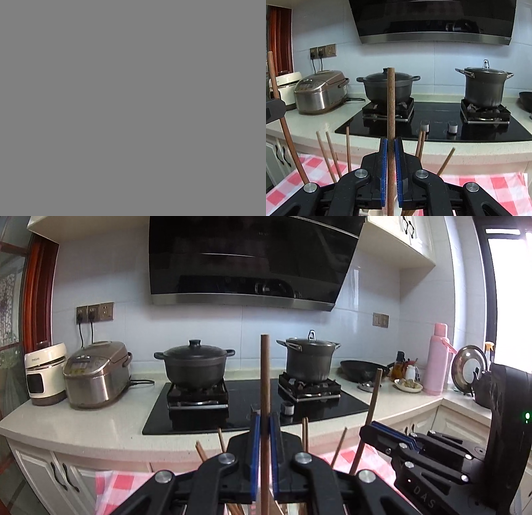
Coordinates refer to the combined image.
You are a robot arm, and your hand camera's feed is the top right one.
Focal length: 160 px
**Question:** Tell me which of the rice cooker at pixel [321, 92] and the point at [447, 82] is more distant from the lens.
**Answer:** point at [447, 82]

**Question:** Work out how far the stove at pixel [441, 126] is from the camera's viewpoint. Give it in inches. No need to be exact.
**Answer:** 25

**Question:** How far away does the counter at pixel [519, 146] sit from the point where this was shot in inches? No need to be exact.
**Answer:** 17

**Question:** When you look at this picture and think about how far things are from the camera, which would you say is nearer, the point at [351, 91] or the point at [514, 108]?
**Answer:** point at [514, 108]

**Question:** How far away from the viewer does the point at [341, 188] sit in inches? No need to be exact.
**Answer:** 3

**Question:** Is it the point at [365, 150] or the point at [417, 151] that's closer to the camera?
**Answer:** point at [417, 151]

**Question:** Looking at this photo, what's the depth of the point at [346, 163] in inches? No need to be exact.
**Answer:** 22

